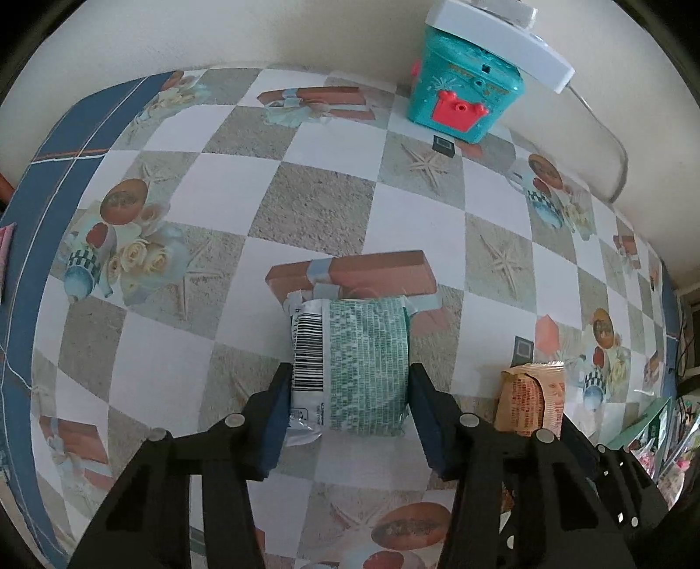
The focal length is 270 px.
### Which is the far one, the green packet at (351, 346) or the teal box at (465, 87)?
the teal box

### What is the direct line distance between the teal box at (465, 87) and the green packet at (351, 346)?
approximately 19.4 centimeters

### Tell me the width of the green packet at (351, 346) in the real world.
approximately 4.9 centimeters

